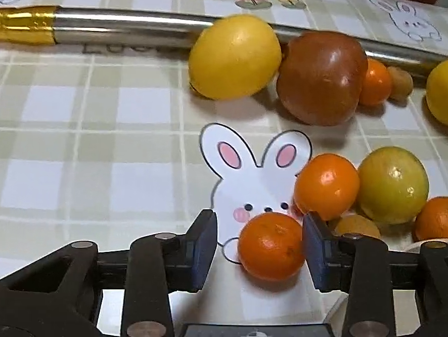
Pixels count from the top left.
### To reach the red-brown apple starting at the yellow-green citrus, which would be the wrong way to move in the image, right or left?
right

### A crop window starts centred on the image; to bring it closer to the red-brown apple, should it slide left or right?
right

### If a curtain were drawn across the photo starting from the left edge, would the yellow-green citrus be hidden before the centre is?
no

